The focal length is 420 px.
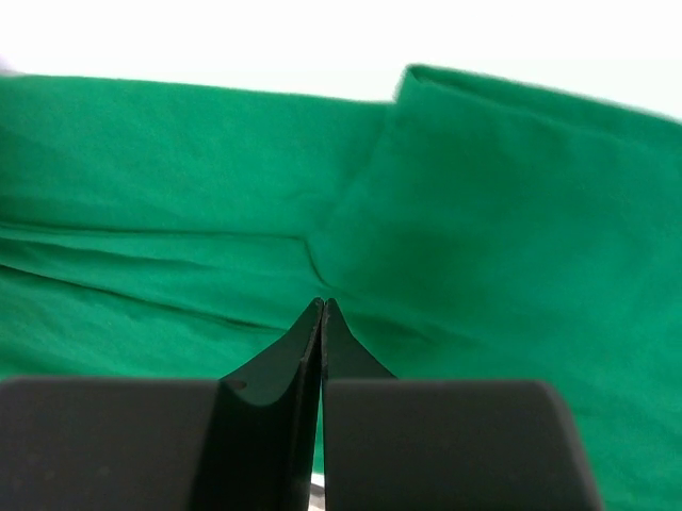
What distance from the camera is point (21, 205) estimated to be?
0.649ft

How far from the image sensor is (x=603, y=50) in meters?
0.119

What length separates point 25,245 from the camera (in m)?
0.207

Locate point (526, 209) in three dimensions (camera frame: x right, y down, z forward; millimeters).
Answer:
(66, -19, 147)

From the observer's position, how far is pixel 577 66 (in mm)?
123

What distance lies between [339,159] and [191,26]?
7.0 cm

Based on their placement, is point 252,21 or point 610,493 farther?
point 610,493

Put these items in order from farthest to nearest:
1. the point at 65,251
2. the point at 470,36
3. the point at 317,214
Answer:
1. the point at 65,251
2. the point at 317,214
3. the point at 470,36

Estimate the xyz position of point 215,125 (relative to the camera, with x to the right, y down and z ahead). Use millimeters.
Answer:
(-49, -53, 162)

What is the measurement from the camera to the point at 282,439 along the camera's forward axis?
0.163ft

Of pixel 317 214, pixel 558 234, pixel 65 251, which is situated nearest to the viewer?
pixel 558 234

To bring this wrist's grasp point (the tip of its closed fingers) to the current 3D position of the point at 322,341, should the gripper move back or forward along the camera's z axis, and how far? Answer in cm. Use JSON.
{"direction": "back", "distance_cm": 4.4}

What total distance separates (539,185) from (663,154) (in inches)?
1.38

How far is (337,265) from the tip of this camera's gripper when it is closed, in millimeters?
32

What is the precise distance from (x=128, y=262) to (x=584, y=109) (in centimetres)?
20.4

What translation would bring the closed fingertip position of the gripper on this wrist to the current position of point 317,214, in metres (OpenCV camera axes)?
(-0.004, -0.036, 0.024)

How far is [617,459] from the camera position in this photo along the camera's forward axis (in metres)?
0.184

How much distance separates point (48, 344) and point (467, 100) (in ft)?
0.932

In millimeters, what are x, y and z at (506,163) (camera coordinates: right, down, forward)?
(56, -33, 141)

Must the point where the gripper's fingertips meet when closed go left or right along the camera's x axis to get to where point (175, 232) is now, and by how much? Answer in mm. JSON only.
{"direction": "left", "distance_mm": 70}

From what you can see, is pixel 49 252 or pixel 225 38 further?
pixel 49 252

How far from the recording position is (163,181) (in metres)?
0.182

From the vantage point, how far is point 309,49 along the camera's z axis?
0.140 metres

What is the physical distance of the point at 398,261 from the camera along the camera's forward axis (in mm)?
171

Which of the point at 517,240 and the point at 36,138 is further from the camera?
the point at 36,138

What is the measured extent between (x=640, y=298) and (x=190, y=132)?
0.597 ft
